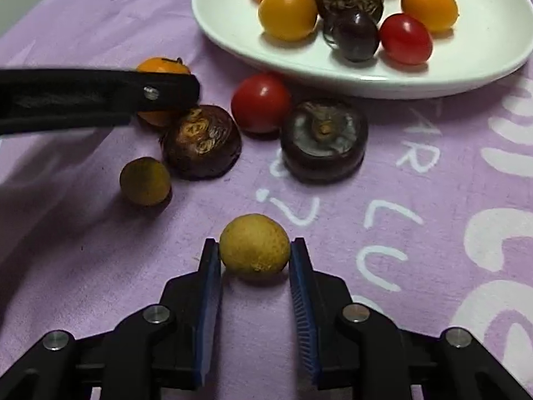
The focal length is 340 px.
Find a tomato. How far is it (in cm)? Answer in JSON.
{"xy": [260, 102], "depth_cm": 16.0}
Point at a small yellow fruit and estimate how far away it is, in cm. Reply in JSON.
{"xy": [254, 244], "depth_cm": 11.1}
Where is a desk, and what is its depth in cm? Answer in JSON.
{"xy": [511, 162], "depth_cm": 13.9}
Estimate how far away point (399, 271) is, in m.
0.12
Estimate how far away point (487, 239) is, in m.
0.12
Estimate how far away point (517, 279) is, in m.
0.11
